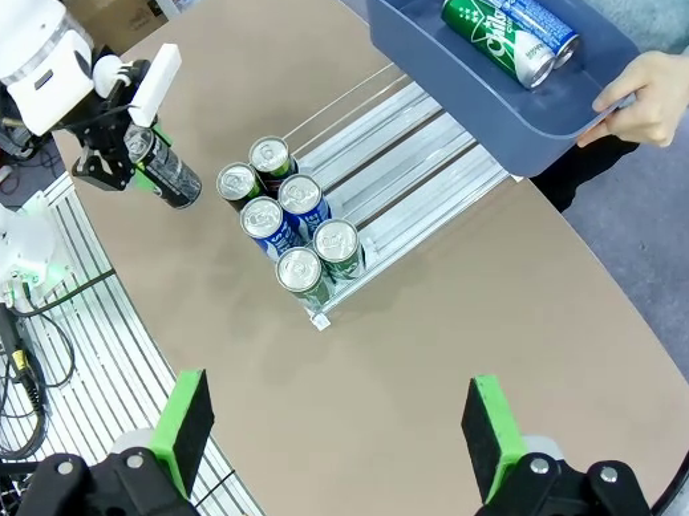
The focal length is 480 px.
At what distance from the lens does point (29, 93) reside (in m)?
0.323

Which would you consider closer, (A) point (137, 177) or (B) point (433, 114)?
(A) point (137, 177)

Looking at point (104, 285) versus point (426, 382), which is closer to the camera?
point (426, 382)

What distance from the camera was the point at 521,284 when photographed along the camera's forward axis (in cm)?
64.4

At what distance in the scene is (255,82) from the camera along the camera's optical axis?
779mm

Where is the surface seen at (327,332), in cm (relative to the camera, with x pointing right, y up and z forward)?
(-2.4, -10.3, 65.9)

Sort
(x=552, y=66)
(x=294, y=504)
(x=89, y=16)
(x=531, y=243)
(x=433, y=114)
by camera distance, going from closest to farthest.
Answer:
(x=552, y=66) → (x=294, y=504) → (x=531, y=243) → (x=433, y=114) → (x=89, y=16)

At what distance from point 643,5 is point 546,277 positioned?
0.394 m

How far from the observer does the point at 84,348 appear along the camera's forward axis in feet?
2.728

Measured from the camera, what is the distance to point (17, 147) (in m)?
1.774

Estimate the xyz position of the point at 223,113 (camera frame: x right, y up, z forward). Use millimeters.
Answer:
(-204, 246, 770)

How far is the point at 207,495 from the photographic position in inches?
28.71

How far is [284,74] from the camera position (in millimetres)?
776

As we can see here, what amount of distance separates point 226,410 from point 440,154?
0.489 metres

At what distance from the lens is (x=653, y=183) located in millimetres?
1564

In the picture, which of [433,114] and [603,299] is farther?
[433,114]

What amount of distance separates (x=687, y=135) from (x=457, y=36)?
1.672m

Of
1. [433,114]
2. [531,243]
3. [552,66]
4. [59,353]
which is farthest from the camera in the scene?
[59,353]

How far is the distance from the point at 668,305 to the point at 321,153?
1450 millimetres

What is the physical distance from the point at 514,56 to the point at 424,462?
0.524 metres

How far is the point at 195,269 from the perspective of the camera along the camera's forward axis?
703 millimetres

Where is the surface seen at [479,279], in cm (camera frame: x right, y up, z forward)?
(19.0, -3.0, 65.3)

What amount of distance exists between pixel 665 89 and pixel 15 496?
4.252 feet
